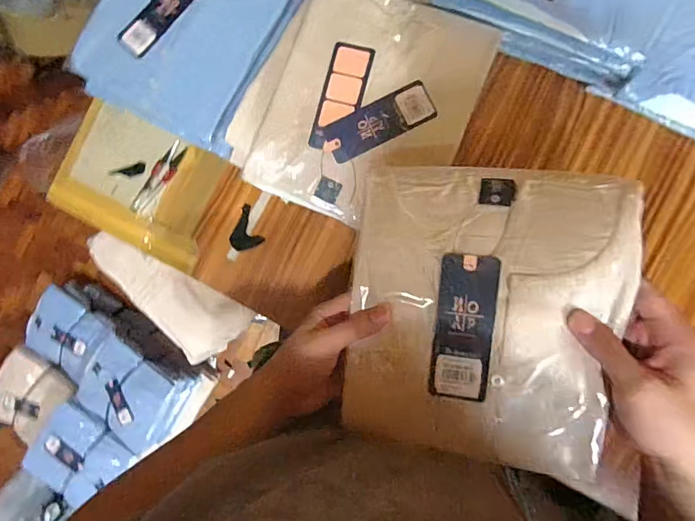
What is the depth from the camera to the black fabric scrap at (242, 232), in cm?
57.1
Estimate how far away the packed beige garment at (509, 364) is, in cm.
37.1
